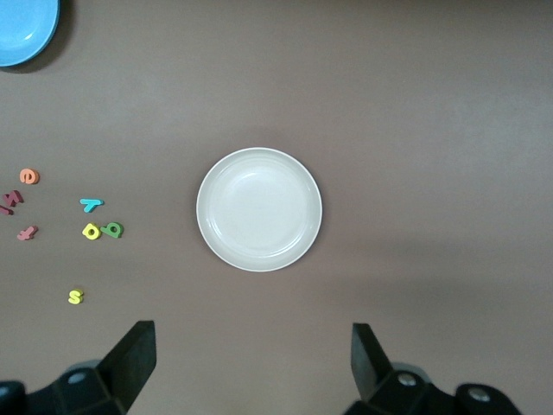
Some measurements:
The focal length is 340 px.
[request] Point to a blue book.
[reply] There isn't a blue book in this view.
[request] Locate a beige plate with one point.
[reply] (260, 210)
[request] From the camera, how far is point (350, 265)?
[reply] 55.9 cm
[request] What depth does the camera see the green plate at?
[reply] This photo doesn't show any green plate.
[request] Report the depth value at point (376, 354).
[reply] 11.9 cm
